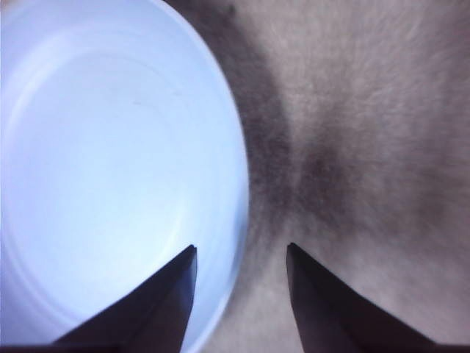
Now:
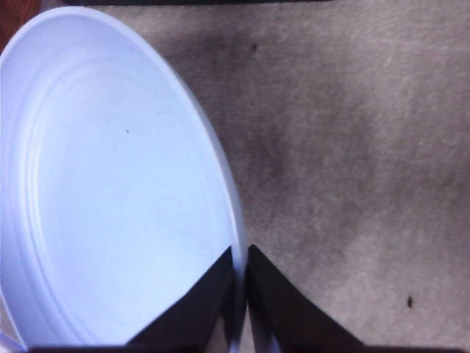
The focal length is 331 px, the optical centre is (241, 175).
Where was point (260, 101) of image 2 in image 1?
[239, 84]
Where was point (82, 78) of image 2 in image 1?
out of view
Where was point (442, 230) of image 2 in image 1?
out of view
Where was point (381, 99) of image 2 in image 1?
[403, 83]
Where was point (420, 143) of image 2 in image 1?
[455, 145]
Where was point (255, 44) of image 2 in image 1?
[231, 4]
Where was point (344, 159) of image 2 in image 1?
[351, 163]
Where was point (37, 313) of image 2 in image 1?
out of view
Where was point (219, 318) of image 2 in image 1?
on the gripper
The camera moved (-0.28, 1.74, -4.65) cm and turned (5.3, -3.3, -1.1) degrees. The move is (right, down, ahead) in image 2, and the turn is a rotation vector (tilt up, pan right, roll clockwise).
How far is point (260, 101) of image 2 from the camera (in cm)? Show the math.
Same point in image 1: (239, 84)
Lens distortion: small
With the camera's turn undone = (239, 84) rotated by (-5.3, 3.3, 1.1) degrees = (259, 116)
Disparity in y = 116 - 101 = 15 px
Pixels from centre = 116 - 175 = -59 px
Depth = (focal length * move down - pixels from centre * move ahead) / disparity = (331 * 1.74 - (-59) * (-4.65)) / 15 = (575.94 - 274.35) / 15 = 301.59 / 15 = 20.1 cm
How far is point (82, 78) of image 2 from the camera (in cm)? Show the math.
Same point in image 1: out of view, so can't triangulate
Depth by eye ≈ 16.3 cm
